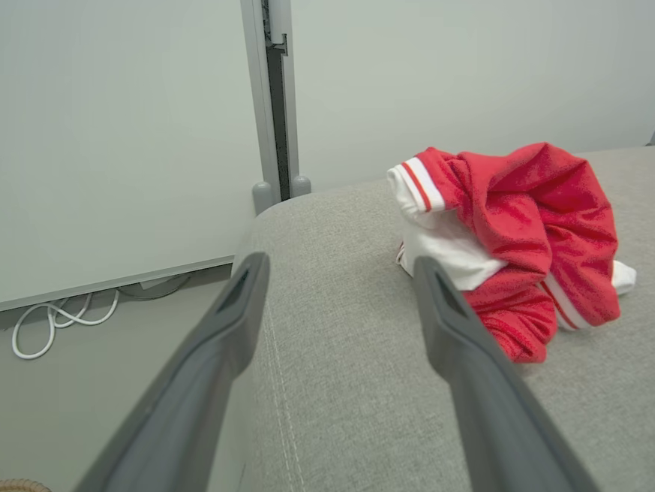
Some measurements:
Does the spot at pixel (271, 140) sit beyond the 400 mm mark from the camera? yes
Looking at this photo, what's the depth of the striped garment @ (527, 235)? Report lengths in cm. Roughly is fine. ~21 cm
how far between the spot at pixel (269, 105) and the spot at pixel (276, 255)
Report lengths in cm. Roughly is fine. ~39 cm
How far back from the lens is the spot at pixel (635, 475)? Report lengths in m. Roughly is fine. ~0.17 m
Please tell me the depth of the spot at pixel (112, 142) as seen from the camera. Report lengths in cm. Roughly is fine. ~61 cm
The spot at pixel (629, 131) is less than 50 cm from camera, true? no
